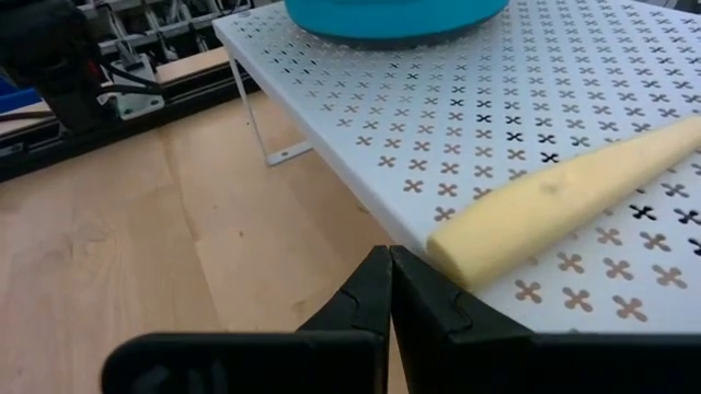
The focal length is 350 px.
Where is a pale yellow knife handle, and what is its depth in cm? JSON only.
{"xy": [531, 211], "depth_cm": 9.5}
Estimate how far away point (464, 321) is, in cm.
6.1
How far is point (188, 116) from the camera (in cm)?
43.5
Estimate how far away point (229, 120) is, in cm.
41.9
